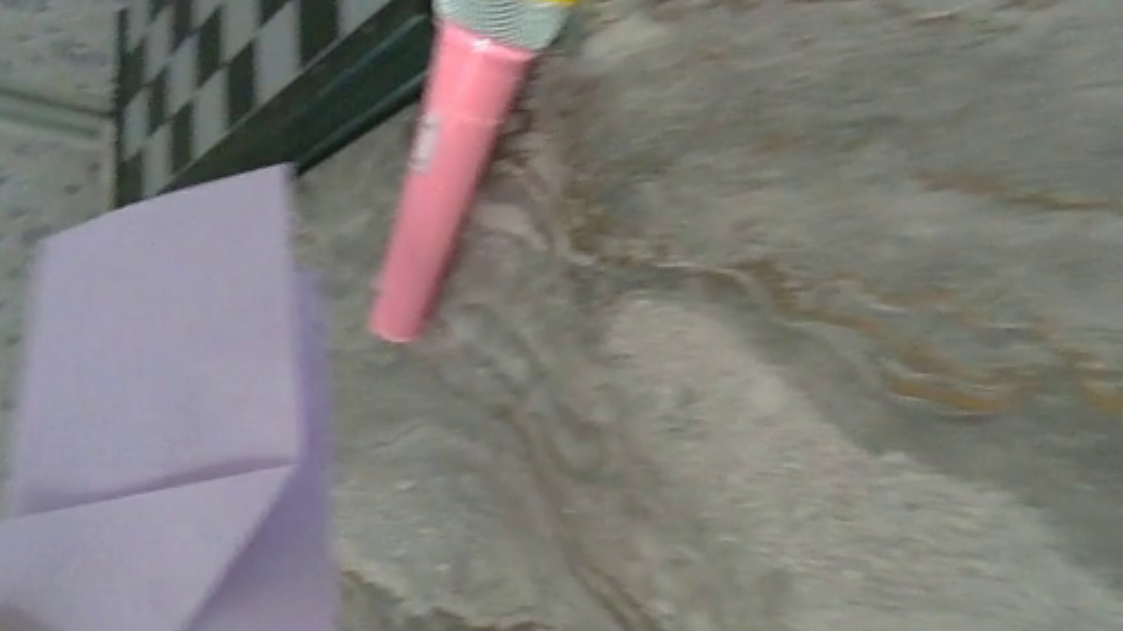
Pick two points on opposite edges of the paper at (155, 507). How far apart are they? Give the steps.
Actual size ≈ 9.3 cm
Opposite edges: (10, 518), (326, 496)
Size in the image = √((326 − 10)² + (518 − 496)²) = 317 px
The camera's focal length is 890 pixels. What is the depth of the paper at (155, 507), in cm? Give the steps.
Distance from the camera = focal length × actual size ÷ size in the image = 890 × 9.3 ÷ 317 = 26.1 cm
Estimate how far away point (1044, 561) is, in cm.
19.8
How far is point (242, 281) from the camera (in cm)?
27.4
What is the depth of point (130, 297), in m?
0.28
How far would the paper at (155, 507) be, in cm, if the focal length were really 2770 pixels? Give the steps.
Distance from the camera = focal length × actual size ÷ size in the image = 2770 × 9.3 ÷ 317 = 81.3 cm
